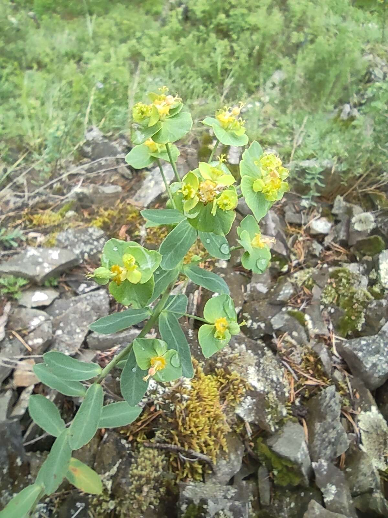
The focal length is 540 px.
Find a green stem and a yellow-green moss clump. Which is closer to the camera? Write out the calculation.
Green stem: pixel (141, 333), depth: about 26.0 cm
Yellow-green moss clump: pixel (346, 300), depth: about 38.5 cm
Depths: 26.0 < 38.5
Answer: green stem
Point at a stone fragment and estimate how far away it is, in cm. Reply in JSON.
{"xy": [326, 426], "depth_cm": 33.4}
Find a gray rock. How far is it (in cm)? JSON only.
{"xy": [260, 381], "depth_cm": 34.5}
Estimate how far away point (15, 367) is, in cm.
32.3
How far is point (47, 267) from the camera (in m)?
0.358
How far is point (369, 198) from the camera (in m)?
0.438
